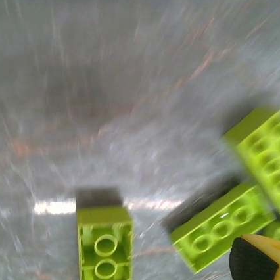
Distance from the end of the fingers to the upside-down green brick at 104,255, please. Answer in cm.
6.2 centimetres

